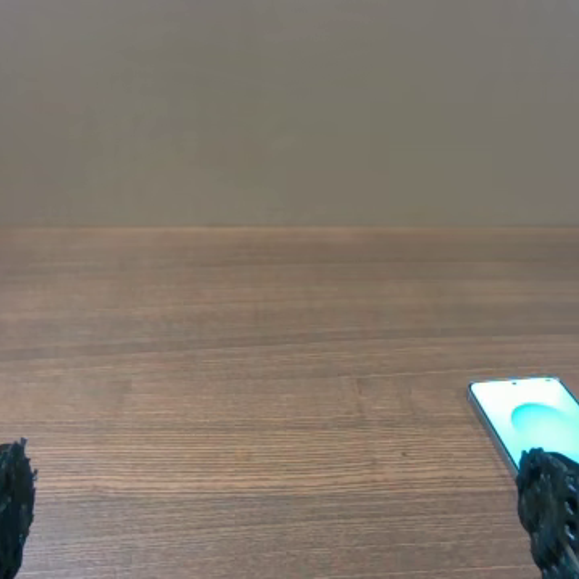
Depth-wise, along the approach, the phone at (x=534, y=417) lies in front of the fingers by 20 centimetres.
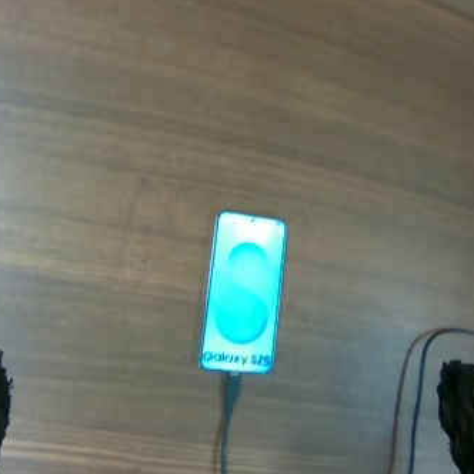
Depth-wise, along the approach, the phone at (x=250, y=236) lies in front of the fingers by 32 centimetres.
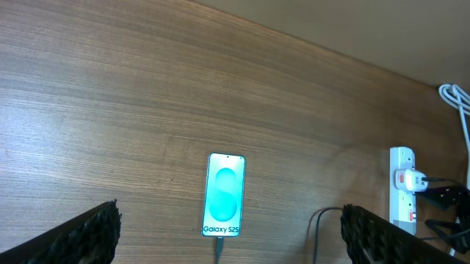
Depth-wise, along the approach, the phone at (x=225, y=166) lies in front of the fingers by 30 centimetres.
